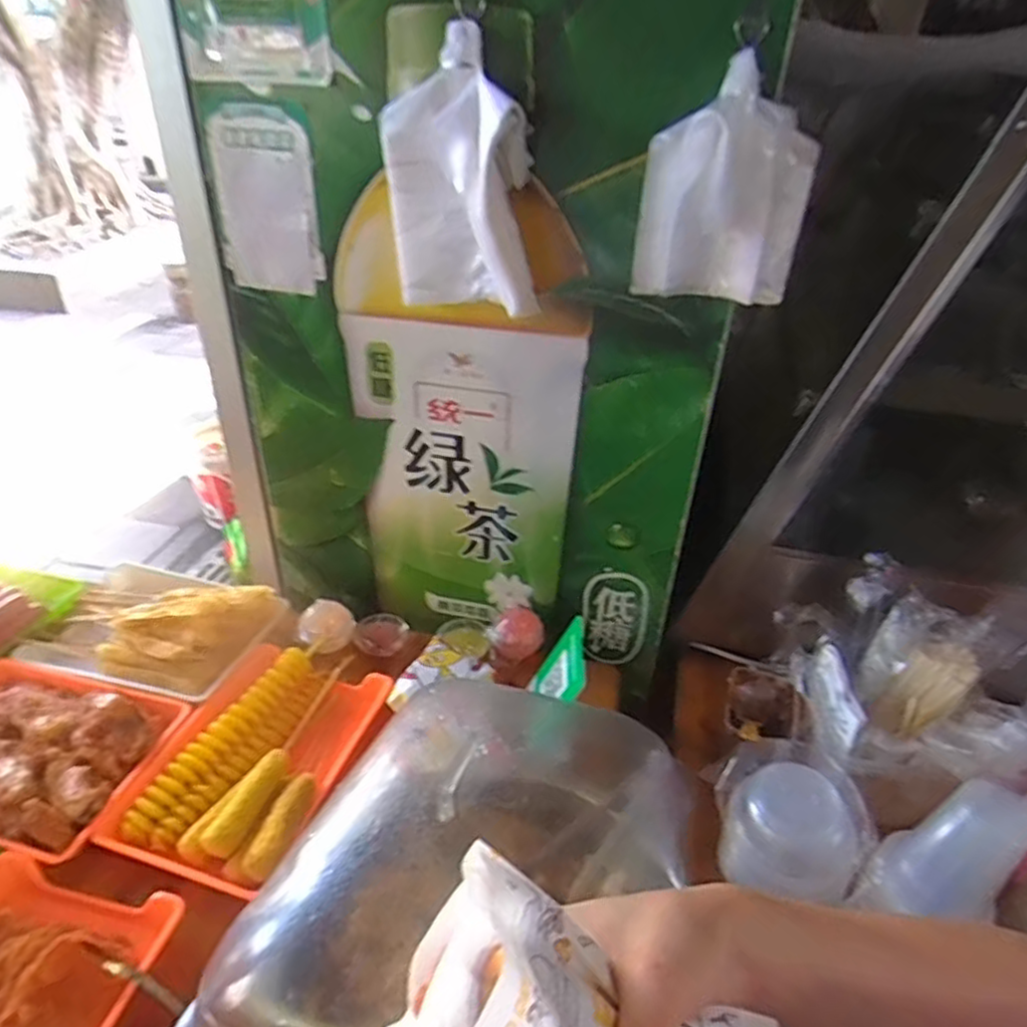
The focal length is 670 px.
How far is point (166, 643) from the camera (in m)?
0.90
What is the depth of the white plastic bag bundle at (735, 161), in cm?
64.2
